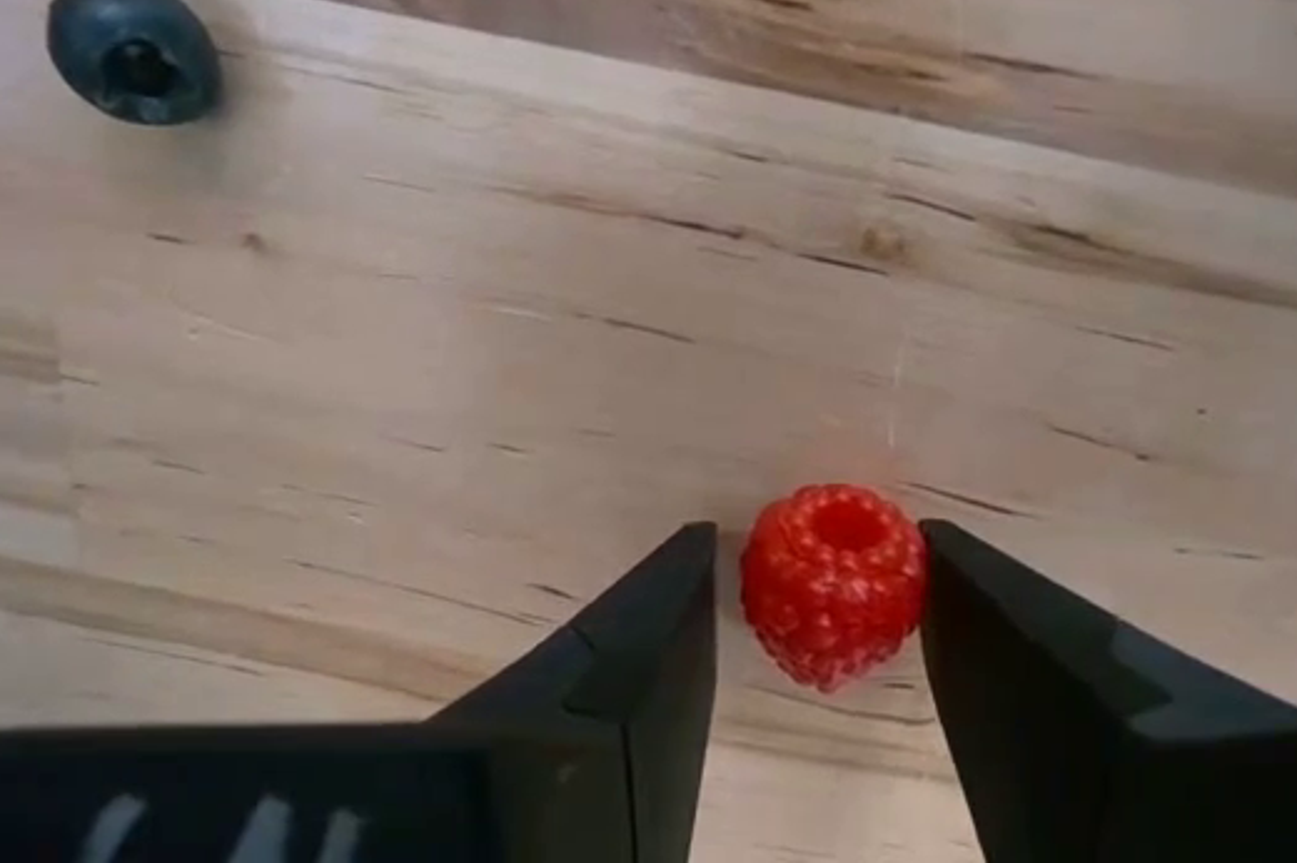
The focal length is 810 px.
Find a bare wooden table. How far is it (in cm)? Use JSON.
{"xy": [684, 290], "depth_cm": 10.3}
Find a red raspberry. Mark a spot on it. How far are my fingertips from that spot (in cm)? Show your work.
Where the fingertips would meet: at (830, 553), depth ≈ 10.9 cm
Red raspberry: at (829, 579), depth ≈ 9.6 cm
Ahead = object depth − fingertip depth = 9.6 − 10.9 = -1.3 cm
Right of the fingertips ≈ -0.1 cm
Down from the fingertips ≈ 0.1 cm
Total distance = √(ahead² + right² + down²) = √((-1.3)² + (-0.1)² + 0.1²) = 1.3 cm
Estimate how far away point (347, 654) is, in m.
0.13
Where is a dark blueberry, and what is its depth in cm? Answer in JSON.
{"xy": [130, 46], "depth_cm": 8.7}
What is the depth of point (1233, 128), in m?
0.09
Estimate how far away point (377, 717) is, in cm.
13.0
